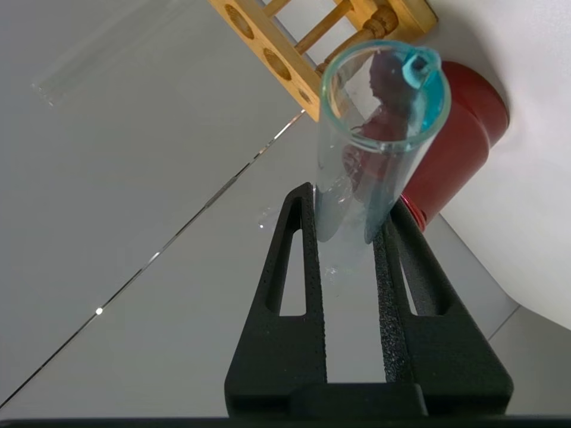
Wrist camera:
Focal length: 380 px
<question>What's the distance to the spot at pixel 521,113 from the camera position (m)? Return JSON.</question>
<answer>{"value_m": 0.225}</answer>
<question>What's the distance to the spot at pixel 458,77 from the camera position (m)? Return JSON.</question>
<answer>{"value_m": 0.228}</answer>
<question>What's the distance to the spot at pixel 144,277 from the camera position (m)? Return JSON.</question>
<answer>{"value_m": 0.439}</answer>
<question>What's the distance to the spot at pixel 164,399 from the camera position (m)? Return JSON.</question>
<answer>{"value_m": 0.470}</answer>
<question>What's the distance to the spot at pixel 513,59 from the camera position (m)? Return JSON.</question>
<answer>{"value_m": 0.199}</answer>
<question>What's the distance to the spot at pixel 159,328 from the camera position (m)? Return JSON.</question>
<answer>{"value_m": 0.452}</answer>
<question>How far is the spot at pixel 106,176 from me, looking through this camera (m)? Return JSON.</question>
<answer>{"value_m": 0.413}</answer>
